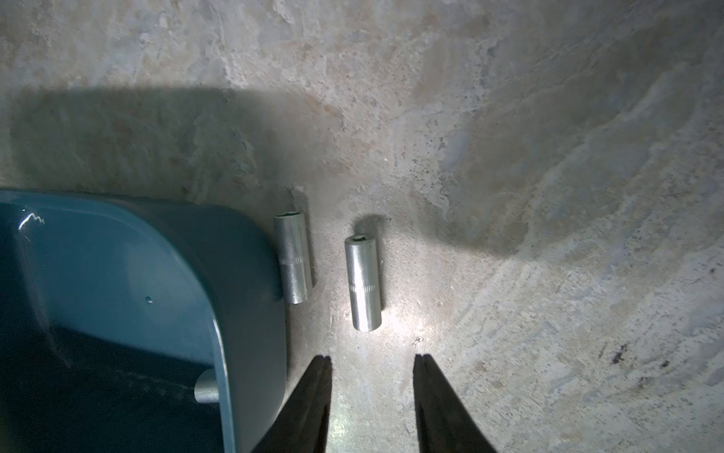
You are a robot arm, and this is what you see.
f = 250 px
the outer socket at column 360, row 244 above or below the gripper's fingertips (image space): above
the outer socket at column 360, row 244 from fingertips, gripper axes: left by 0.4 cm, then up by 2.3 cm, then forward by 4.7 cm
